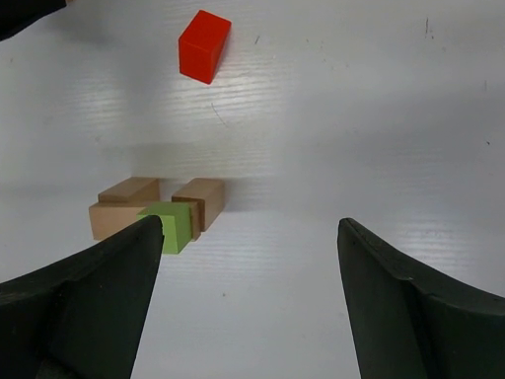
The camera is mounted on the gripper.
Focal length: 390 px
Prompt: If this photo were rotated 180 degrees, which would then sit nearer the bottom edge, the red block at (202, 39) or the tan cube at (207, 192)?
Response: the red block

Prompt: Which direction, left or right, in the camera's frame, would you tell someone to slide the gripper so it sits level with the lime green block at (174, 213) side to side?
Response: left

